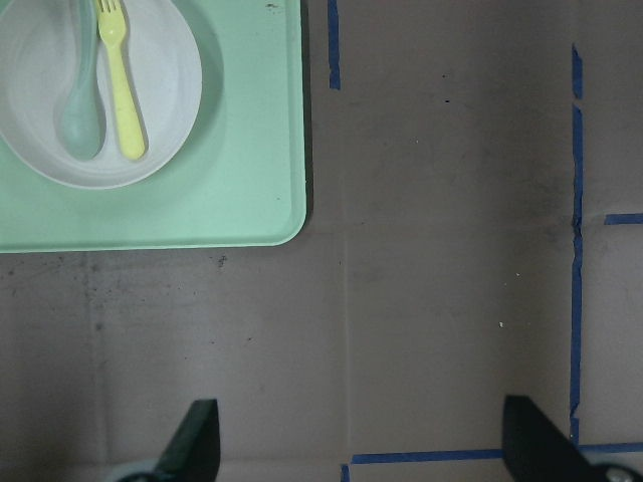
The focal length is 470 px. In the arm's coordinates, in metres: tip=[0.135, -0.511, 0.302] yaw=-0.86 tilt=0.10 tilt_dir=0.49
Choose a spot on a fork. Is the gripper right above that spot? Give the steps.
Fork: pixel (113, 27)
Spot straight below the gripper: (332, 299)
Error right in the picture ≈ -0.199 m
Error up in the picture ≈ 0.262 m
Picture right, in the arm's axes = (cos(yaw), sin(yaw)) = (cos(-0.86), sin(-0.86)) = (0.652, -0.758)
Picture up, in the arm's axes = (-sin(yaw), cos(yaw)) = (0.758, 0.652)
Move = error right * picture right + error up * picture up = -0.199 * (0.652, -0.758) + 0.262 * (0.758, 0.652) = (0.069, 0.322) m
Target = tip + move = (0.135, -0.511) + (0.069, 0.322) = (0.204, -0.189) m
Distance to move = sqrt(0.069^2 + 0.322^2) = 0.329 m
Lined up (within 0.02 m)? 0.329 >= 0.02, so no
